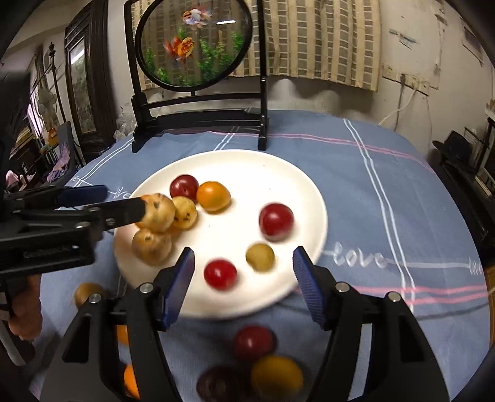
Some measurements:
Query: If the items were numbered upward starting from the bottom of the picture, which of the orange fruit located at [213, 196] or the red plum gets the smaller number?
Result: The red plum
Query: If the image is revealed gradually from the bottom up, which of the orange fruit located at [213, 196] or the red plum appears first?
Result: The red plum
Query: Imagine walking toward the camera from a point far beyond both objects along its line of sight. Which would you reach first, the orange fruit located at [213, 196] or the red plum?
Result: The orange fruit
